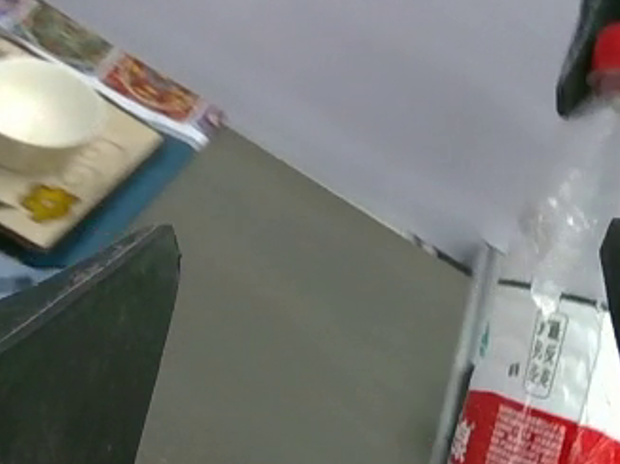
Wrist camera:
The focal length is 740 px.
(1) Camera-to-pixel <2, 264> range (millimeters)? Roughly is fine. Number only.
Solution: 642
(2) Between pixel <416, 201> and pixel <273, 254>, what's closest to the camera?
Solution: pixel <273, 254>
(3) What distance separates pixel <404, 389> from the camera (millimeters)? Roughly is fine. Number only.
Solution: 745
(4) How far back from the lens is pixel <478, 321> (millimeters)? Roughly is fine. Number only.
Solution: 849
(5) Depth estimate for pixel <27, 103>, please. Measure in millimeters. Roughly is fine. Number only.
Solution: 699
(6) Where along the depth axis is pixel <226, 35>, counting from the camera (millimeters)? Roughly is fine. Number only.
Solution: 897
